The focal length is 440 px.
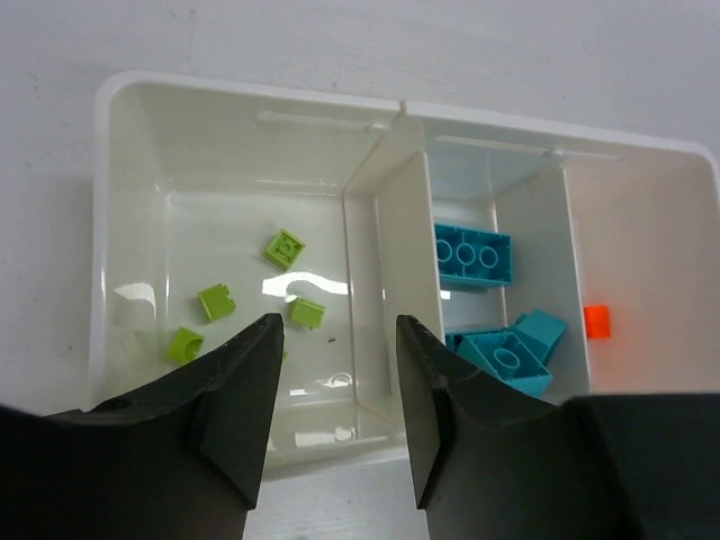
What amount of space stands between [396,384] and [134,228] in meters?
0.156

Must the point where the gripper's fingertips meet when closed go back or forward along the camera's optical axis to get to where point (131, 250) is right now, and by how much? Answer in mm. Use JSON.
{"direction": "forward", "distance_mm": 19}

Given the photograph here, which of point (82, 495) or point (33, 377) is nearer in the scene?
point (82, 495)

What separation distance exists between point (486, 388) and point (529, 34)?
0.354 m

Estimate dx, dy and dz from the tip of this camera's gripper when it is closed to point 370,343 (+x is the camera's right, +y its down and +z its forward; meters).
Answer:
(0.010, 0.023, 0.107)

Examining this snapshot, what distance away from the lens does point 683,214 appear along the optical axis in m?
0.261

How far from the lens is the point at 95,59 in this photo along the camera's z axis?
0.234 meters

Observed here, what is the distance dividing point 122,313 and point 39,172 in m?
0.119

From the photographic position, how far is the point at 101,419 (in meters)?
0.061

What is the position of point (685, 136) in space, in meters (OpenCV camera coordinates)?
(0.290, -0.126, 0.392)

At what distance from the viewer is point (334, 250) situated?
26.0 cm

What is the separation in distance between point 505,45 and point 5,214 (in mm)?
342

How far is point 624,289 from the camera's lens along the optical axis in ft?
0.968

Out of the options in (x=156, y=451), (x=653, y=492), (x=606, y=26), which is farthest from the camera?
(x=606, y=26)

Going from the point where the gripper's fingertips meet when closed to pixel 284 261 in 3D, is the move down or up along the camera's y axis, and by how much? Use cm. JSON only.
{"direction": "up", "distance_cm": 2.4}

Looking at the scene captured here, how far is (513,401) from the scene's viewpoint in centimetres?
7.6

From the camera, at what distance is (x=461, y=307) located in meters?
0.279

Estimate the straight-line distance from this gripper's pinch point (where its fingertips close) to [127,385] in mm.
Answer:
83

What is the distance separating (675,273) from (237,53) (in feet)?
0.971

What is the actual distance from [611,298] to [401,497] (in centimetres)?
19.5

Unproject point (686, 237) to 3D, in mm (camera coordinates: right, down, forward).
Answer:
(193, -23, 259)

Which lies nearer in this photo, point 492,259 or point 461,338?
point 461,338

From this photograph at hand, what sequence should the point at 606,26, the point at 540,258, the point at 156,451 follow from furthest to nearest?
the point at 606,26 > the point at 540,258 > the point at 156,451

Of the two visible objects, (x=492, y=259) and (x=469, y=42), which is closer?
(x=492, y=259)

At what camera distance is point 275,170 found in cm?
22.6

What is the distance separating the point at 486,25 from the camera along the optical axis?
33.2 cm

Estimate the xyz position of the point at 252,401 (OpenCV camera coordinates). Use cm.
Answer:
(-2.7, 3.0, 10.6)
